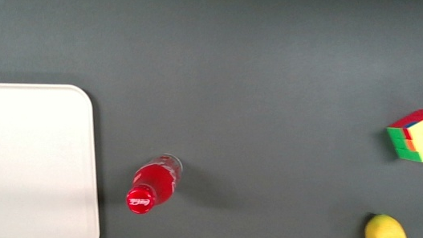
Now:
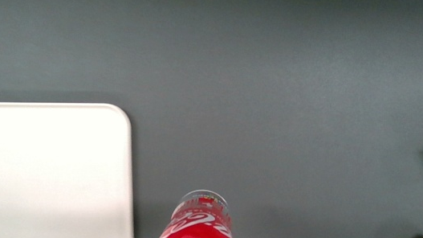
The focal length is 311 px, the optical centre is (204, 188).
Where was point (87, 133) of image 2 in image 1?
[52, 113]
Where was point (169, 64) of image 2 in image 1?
[130, 47]
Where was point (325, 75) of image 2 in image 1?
[281, 58]
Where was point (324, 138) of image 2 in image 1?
[280, 120]
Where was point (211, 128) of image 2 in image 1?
[171, 109]
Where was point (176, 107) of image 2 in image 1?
[138, 88]
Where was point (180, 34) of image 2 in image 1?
[140, 16]
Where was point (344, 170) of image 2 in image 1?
[299, 151]
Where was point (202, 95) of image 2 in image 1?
[162, 77]
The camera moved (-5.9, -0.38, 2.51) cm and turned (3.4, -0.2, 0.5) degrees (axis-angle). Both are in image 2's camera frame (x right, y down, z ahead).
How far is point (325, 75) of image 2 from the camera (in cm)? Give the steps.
Match in image 1: (281, 58)
Lens distortion: small
Without the rotation = (281, 58) rotated by (-3.4, 0.2, -0.5) degrees = (279, 78)
Parallax in x = 279 − 325 = -46 px
Pixels from centre = 279 − 204 = 75 px
Depth = (focal length × move right − pixels from centre × move ahead) ÷ parallax = (311 × (-5.9) − 75 × 2.51) ÷ (-46) = (-1834.9 − 188.25) ÷ (-46) = -2023.15 ÷ (-46) = 44.0 cm
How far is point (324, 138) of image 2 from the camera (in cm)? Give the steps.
Match in image 1: (280, 120)
Lens distortion: small
Without the rotation = (280, 120) rotated by (-3.4, 0.2, -0.5) degrees = (280, 138)
Parallax in x = 280 − 324 = -44 px
Pixels from centre = 280 − 204 = 76 px
Depth = (focal length × move right − pixels from centre × move ahead) ÷ parallax = (311 × (-5.9) − 76 × 2.51) ÷ (-44) = (-1834.9 − 190.76) ÷ (-44) = -2025.66 ÷ (-44) = 46.0 cm
